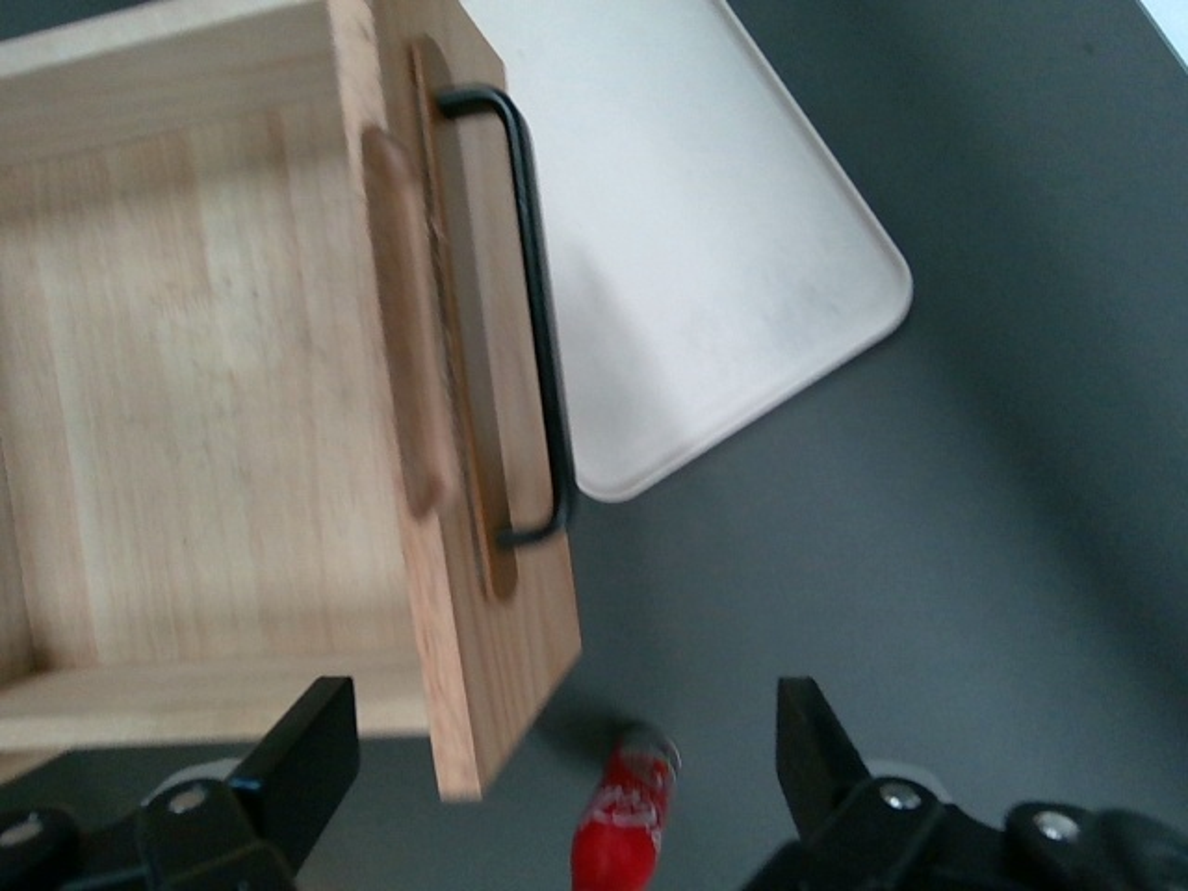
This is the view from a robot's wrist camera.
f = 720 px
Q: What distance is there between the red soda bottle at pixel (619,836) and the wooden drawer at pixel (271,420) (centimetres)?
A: 30.8
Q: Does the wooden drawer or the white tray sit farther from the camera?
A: white tray
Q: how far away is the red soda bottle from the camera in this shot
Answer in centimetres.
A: 42.3
